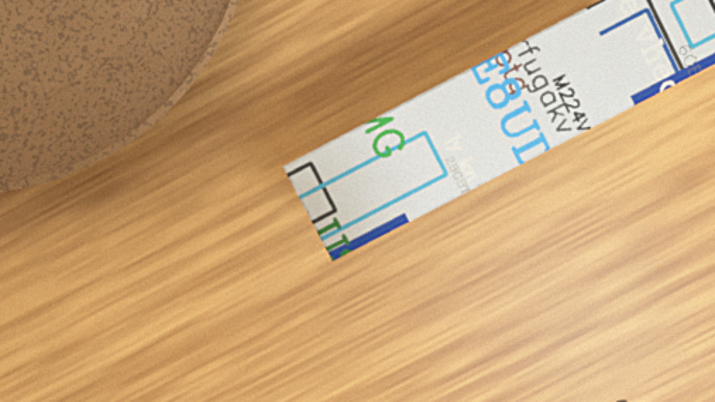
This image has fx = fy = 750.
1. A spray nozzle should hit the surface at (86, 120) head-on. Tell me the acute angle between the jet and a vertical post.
30 deg
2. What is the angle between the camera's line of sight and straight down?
3 deg
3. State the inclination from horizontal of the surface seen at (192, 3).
29 deg
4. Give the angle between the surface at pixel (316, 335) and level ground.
0 deg
